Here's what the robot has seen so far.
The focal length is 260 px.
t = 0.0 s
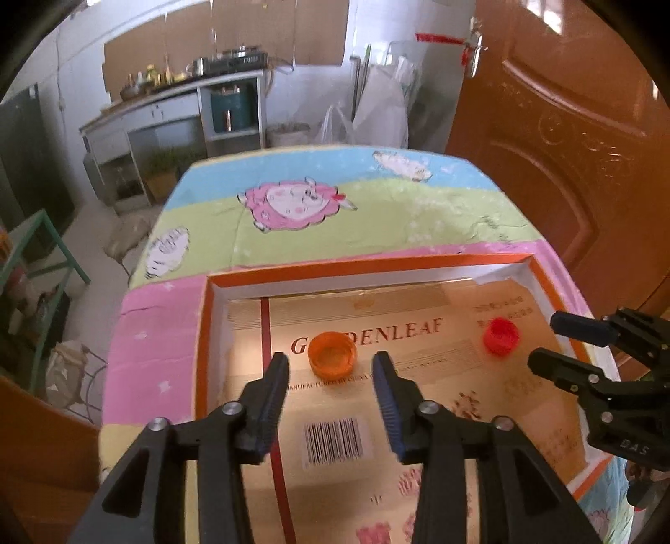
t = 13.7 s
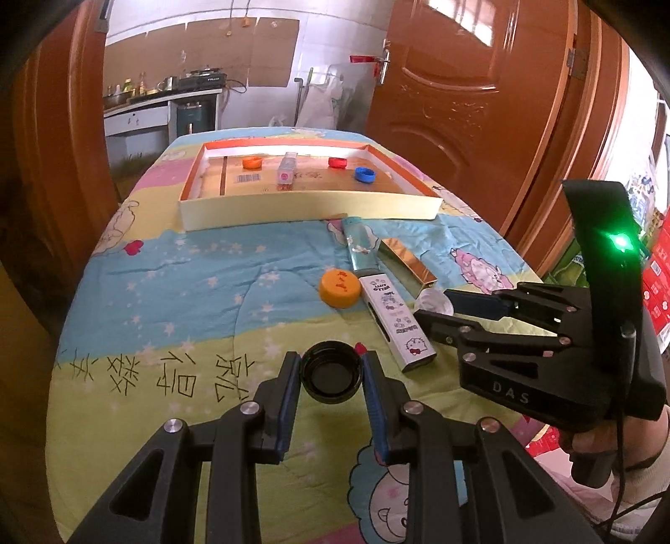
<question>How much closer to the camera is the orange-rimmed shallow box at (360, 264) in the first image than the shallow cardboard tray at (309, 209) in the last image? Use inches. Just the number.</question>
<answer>2.5</answer>
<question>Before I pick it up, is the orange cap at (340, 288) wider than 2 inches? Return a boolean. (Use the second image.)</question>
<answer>false</answer>
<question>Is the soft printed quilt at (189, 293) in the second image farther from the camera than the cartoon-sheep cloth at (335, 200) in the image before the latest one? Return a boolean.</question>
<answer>false</answer>
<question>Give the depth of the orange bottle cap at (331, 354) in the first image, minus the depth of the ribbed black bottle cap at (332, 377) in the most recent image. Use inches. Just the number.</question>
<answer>1.8</answer>
